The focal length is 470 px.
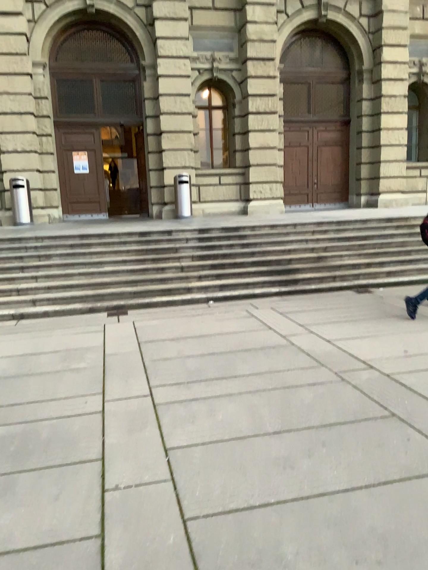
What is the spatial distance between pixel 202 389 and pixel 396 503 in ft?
6.17

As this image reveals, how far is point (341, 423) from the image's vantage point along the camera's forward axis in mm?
3297

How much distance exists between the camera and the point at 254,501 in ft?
8.14

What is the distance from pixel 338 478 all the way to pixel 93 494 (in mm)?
1362

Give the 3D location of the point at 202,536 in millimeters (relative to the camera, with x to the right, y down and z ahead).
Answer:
(-48, 1219, 2234)

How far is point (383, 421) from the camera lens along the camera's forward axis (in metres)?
3.31

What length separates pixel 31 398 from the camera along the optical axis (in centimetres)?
397

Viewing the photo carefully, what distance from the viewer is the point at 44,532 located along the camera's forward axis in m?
2.31

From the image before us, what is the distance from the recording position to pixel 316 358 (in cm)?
464

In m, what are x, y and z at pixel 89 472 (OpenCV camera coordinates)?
(-0.74, 1.15, 2.81)

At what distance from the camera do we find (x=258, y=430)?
326cm

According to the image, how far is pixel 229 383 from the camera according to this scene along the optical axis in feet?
13.5

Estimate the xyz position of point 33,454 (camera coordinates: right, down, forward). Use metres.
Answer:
(-1.16, 1.14, 3.06)

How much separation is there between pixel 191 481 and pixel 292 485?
1.84 ft

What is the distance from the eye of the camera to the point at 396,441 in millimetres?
3039
